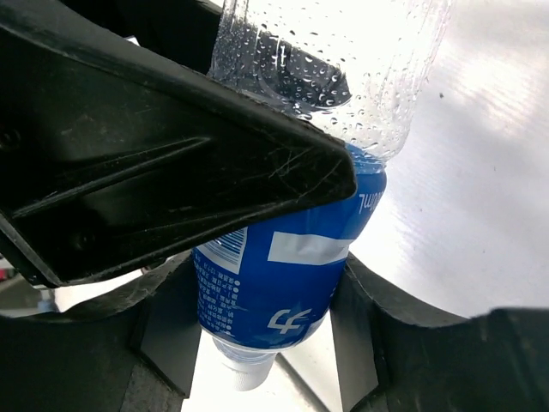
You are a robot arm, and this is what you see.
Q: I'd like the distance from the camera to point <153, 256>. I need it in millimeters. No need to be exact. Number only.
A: 87
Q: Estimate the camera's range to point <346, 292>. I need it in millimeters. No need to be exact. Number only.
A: 87
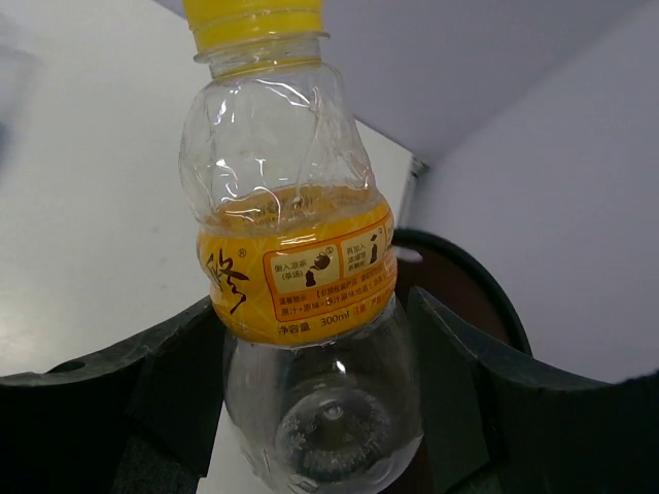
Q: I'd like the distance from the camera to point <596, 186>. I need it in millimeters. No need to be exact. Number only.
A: 357
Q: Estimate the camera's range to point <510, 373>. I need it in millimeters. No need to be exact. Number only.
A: 71
